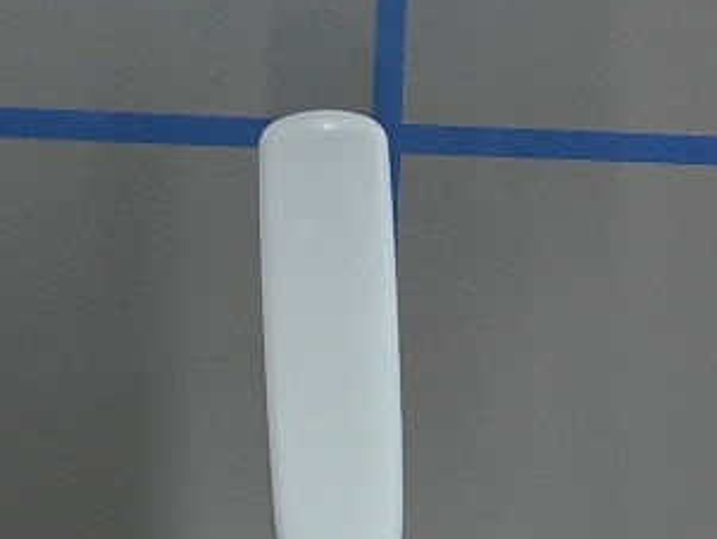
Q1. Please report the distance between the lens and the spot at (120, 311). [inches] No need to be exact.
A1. 14 inches

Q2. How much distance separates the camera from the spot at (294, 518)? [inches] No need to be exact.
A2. 12 inches

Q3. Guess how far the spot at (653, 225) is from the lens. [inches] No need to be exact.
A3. 15 inches

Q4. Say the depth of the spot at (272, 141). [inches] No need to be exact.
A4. 12 inches

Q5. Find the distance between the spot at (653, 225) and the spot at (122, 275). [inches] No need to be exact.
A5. 7 inches

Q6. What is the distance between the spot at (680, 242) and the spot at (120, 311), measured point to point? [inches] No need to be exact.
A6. 7 inches

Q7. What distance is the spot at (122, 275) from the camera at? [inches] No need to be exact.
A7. 14 inches

